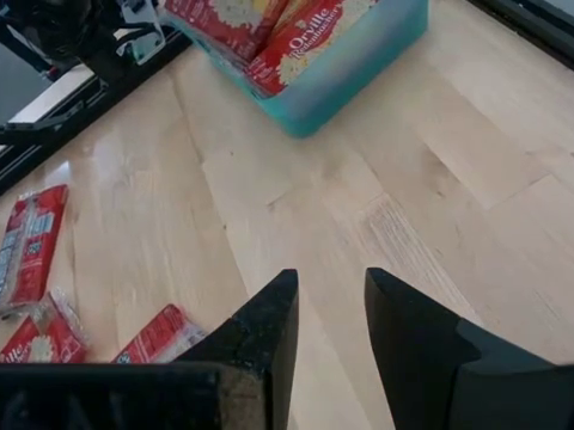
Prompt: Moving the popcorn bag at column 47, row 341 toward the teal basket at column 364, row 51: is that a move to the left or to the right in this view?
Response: right

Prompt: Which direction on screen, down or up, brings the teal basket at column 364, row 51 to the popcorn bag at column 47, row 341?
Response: down

